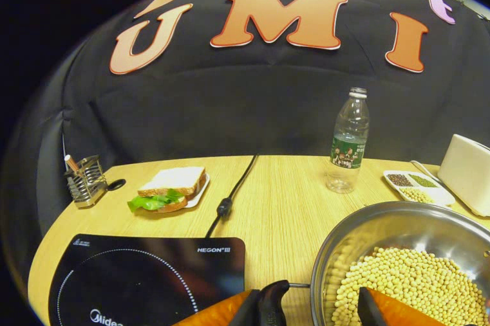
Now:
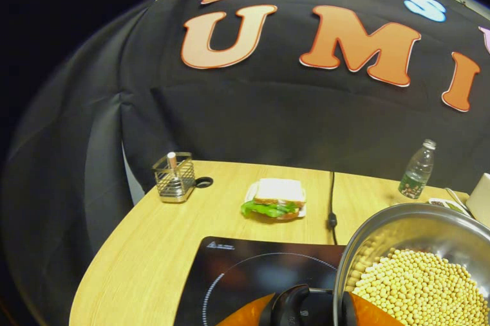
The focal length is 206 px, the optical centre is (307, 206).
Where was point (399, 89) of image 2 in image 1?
[329, 53]
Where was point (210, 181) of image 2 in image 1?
[123, 183]
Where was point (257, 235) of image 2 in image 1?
[139, 231]
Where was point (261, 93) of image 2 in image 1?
[176, 84]
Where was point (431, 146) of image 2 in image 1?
[361, 94]
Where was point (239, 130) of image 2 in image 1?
[161, 126]
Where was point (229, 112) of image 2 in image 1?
[150, 110]
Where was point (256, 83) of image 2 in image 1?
[172, 75]
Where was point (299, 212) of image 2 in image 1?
[186, 202]
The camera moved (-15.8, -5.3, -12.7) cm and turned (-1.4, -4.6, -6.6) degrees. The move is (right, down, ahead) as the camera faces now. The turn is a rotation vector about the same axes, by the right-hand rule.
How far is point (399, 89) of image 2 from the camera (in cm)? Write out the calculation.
Same point in image 1: (329, 53)
Lens distortion: too large to triangulate
Depth by eye ≈ 52.8 cm
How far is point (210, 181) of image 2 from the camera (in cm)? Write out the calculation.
Same point in image 1: (123, 183)
Lens distortion: too large to triangulate
Depth by eye ≈ 53.3 cm
